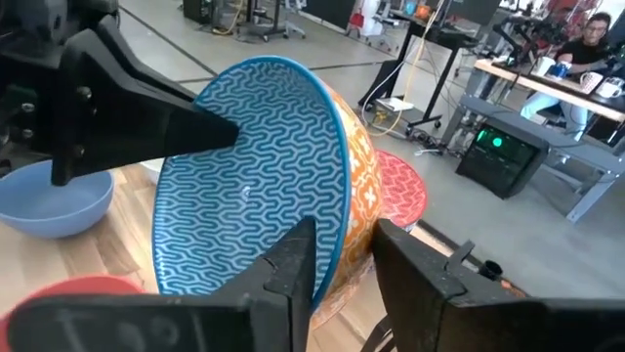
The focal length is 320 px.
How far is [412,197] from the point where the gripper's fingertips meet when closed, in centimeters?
22.3

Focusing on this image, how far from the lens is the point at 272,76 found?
0.137 m

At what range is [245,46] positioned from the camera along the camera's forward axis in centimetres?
409.7

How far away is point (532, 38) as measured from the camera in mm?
2626

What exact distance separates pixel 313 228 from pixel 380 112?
3.395 m

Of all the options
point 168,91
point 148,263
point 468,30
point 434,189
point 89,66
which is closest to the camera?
point 89,66

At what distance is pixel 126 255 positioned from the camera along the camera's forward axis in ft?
1.580

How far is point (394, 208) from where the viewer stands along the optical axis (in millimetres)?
300

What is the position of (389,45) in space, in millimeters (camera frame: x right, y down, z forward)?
(917, -1752, 4177)

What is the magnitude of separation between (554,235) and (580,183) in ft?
1.902

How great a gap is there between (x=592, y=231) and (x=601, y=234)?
0.065 m

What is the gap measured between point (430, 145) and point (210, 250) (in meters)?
3.206

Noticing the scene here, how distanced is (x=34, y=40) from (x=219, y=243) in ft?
0.352

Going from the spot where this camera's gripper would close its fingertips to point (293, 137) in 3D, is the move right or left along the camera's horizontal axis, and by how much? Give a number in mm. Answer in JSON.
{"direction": "left", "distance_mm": 23}

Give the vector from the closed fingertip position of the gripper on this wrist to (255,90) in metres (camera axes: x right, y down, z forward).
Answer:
(-0.041, -0.058, 0.036)

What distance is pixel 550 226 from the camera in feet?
8.329

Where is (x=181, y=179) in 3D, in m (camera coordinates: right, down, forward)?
(-0.075, 0.001, 0.168)

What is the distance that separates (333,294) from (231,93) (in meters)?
0.104

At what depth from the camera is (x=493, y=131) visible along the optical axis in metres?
2.527

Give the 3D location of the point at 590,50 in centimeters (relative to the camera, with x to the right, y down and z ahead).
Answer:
(222.0, -104.0, 255.7)

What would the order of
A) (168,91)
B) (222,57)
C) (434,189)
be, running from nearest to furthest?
(168,91) < (434,189) < (222,57)

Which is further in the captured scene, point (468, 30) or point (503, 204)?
point (503, 204)

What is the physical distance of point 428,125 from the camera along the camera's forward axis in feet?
10.927

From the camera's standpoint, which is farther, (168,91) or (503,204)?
(503,204)

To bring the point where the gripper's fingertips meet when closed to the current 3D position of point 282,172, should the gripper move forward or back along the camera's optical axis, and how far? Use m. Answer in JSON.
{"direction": "forward", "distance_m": 0.037}

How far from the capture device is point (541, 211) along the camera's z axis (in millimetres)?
2680

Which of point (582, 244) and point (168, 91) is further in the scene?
point (582, 244)
